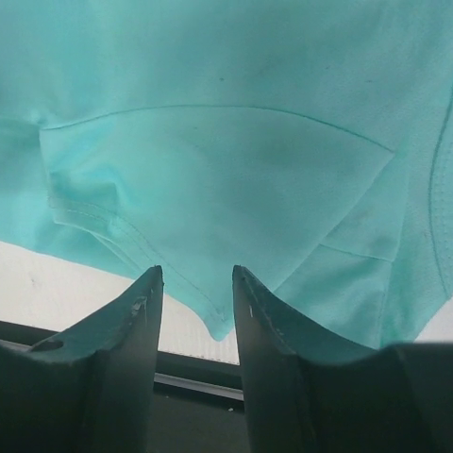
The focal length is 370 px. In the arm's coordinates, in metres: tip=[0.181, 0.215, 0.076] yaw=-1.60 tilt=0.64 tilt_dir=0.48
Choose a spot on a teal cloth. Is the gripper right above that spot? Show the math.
Teal cloth: at (286, 139)
Going straight down, the gripper lands at: (233, 232)
Offset right in the picture ≈ 0.026 m
Offset up in the picture ≈ 0.050 m
Picture right, in the arm's axes = (cos(yaw), sin(yaw)) = (cos(-1.60), sin(-1.60)) = (-0.029, -1.000)
Picture up, in the arm's axes = (-sin(yaw), cos(yaw)) = (1.000, -0.029)
Move = offset right × picture right + offset up × picture up = 0.026 × (-0.029, -1.000) + 0.050 × (1.000, -0.029) = (0.049, -0.027) m
New position = tip + move = (0.181, 0.215) + (0.049, -0.027) = (0.230, 0.188) m
Distance to move = √(0.049² + (-0.027)²) = 0.056 m
Lined up (within 0.02 m)? 0.056 ≥ 0.02, so no
